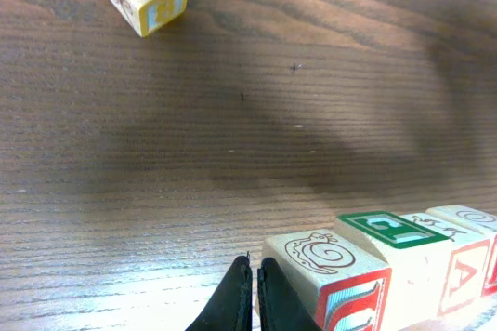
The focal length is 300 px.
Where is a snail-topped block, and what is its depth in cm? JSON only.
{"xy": [338, 276], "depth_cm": 7.9}
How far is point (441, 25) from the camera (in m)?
0.224
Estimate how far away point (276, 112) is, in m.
0.179
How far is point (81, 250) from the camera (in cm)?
14.4
